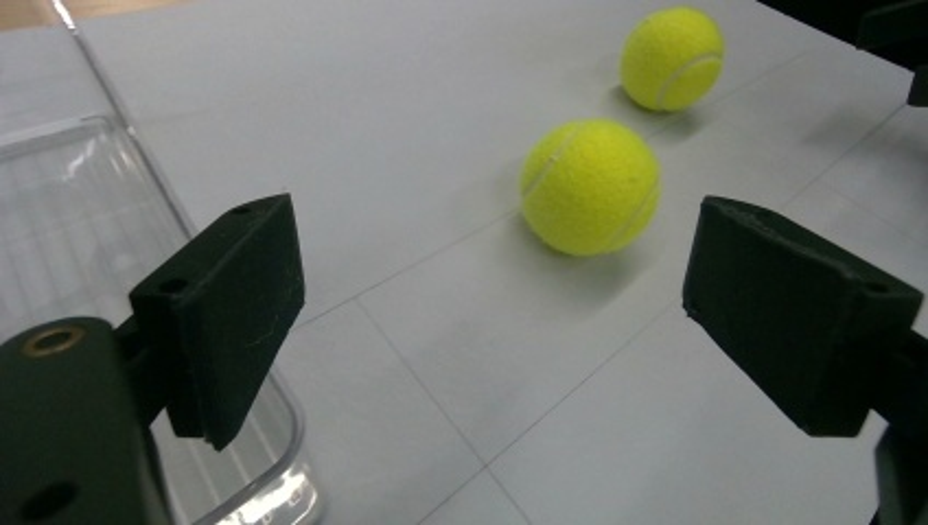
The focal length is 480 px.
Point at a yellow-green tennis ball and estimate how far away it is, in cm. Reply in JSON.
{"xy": [675, 44], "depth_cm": 30.0}
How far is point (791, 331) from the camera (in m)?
0.07
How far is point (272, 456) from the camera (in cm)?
16.9
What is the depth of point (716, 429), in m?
0.20
